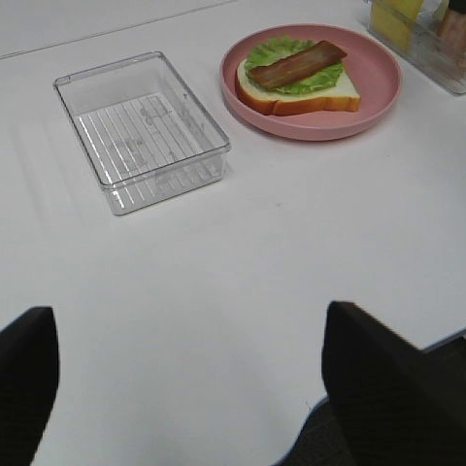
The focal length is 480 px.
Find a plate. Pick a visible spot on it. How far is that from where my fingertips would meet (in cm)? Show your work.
Where the fingertips would meet: at (188, 337), depth ≈ 12.1 cm
Plate: at (372, 68), depth ≈ 59.0 cm
Forward = object depth - fingertip depth = 59.0 - 12.1 = 46.9 cm
Right of the fingertips ≈ 22.5 cm
Down from the fingertips ≈ -20.7 cm
Straight-line distance = sqrt(forward^2 + right^2 + down^2) = sqrt(46.9^2 + 22.5^2 + (-20.7)^2) = 56.0 cm
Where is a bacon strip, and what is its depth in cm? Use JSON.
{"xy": [301, 65], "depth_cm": 57.1}
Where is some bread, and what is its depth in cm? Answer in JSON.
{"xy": [340, 97], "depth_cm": 54.5}
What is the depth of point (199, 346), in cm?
38.0
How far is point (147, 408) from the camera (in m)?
0.35
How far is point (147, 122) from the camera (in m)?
0.56
